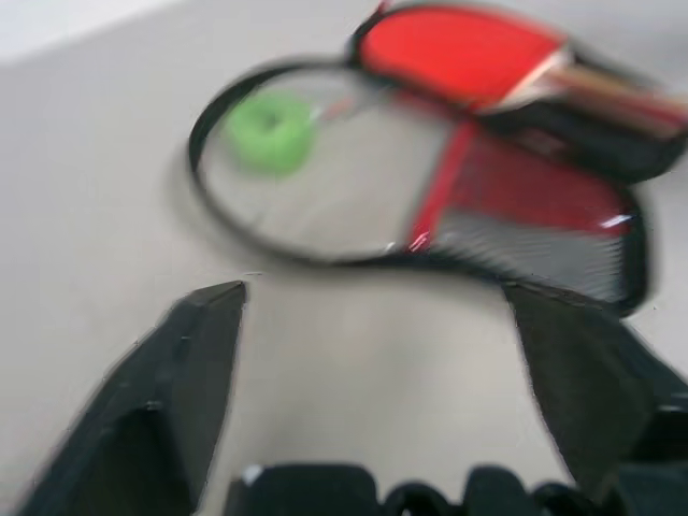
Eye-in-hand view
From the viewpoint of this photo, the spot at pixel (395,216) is 24 centimeters away.
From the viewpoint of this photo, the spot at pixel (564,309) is 8 centimeters away.
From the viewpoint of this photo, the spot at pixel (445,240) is 22 centimeters away.
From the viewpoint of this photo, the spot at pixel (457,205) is 23 centimeters away.
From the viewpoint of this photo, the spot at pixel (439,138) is 28 centimeters away.
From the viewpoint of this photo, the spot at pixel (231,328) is 9 centimeters away.
